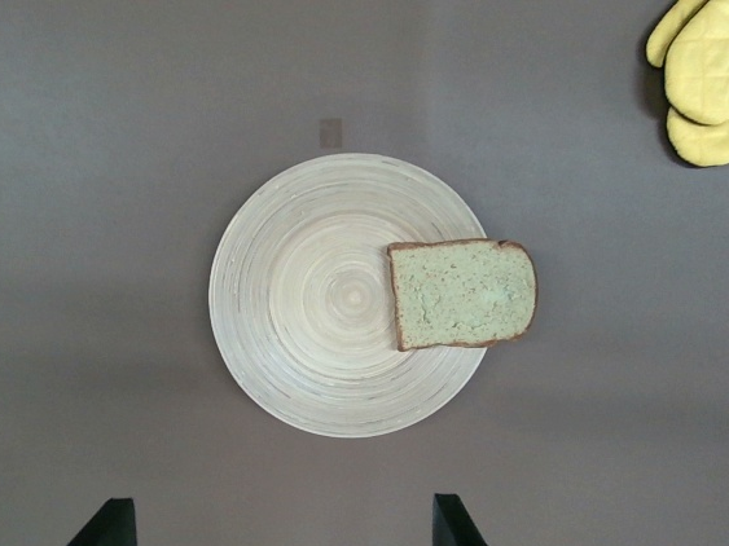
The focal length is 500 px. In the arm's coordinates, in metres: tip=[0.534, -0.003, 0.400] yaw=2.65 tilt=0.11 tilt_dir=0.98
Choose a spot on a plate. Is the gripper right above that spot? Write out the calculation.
Plate: pixel (301, 298)
Spot straight below the gripper: (312, 301)
Offset right in the picture ≈ -0.013 m
Offset up in the picture ≈ 0.003 m
Picture right, in the arm's axes = (cos(yaw), sin(yaw)) = (cos(2.65), sin(2.65)) = (-0.882, 0.472)
Picture up, in the arm's axes = (-sin(yaw), cos(yaw)) = (-0.472, -0.882)
Move = offset right × picture right + offset up × picture up = -0.013 × (-0.882, 0.472) + 0.003 × (-0.472, -0.882) = (0.010, -0.009) m
New position = tip + move = (0.534, -0.003) + (0.010, -0.009) = (0.544, -0.012) m
Distance to move = √(0.010² + (-0.009)²) = 0.013 m
Lined up (within 0.02 m)? 0.013 < 0.02, so yes
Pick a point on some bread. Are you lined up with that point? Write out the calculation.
Bread: pixel (462, 295)
Spot straight below the gripper: (312, 301)
Offset right in the picture ≈ 0.153 m
Offset up in the picture ≈ 0.009 m
Picture right, in the arm's axes = (cos(yaw), sin(yaw)) = (cos(2.65), sin(2.65)) = (-0.882, 0.472)
Picture up, in the arm's axes = (-sin(yaw), cos(yaw)) = (-0.472, -0.882)
Move = offset right × picture right + offset up × picture up = 0.153 × (-0.882, 0.472) + 0.009 × (-0.472, -0.882) = (-0.139, 0.064) m
New position = tip + move = (0.534, -0.003) + (-0.139, 0.064) = (0.395, 0.061) m
Distance to move = √((-0.139)² + 0.064²) = 0.153 m
Lined up (within 0.02 m)? 0.153 ≥ 0.02, so no
